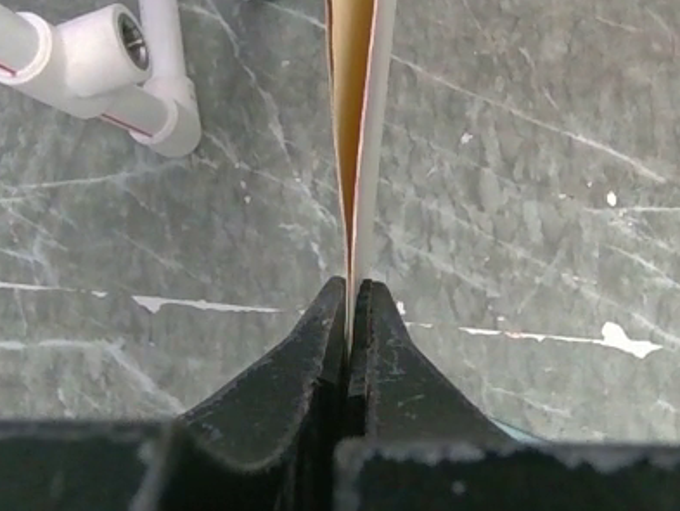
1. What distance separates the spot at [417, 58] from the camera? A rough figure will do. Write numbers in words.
four hundred seventy-two millimetres
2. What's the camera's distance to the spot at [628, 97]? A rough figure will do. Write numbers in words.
four hundred thirty-eight millimetres
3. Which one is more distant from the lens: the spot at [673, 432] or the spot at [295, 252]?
the spot at [295, 252]
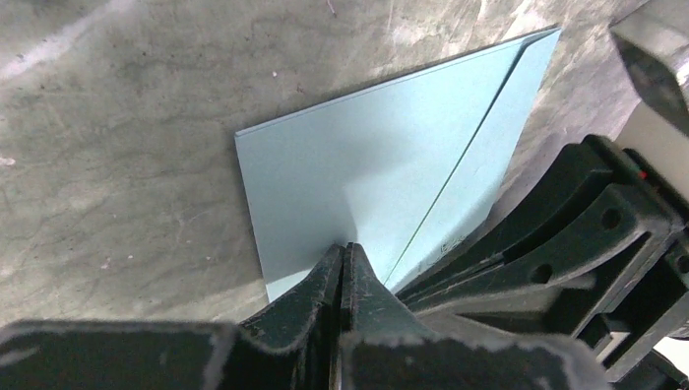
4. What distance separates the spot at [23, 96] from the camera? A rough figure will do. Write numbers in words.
seventy millimetres
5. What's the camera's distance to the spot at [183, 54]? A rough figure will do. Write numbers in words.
seventy-nine millimetres
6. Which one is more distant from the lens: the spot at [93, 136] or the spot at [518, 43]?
the spot at [518, 43]
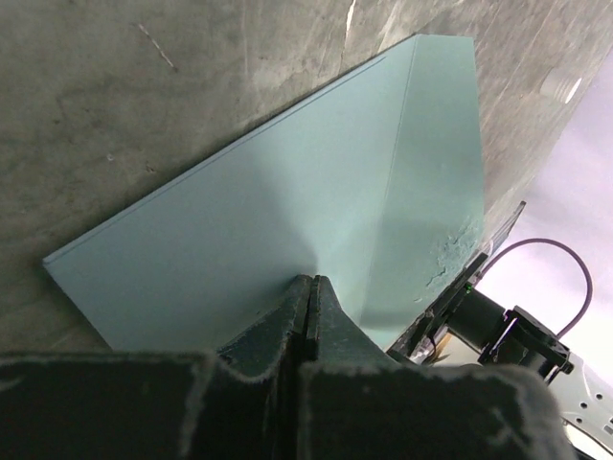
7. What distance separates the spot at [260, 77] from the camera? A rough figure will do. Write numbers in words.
eighty-three millimetres
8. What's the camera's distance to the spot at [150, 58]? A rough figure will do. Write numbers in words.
sixty-five millimetres
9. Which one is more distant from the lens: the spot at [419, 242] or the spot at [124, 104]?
the spot at [419, 242]
